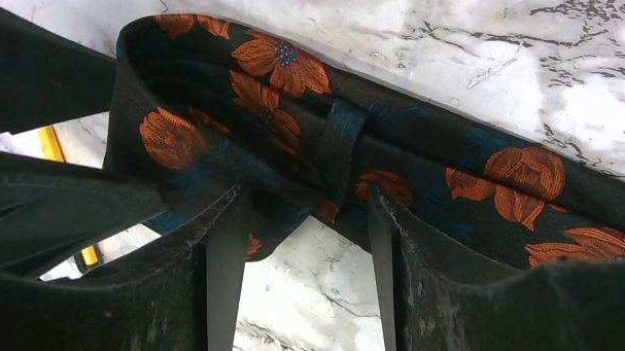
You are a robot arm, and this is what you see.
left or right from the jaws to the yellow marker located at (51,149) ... Left.
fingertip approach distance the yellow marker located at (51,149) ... 7 cm.
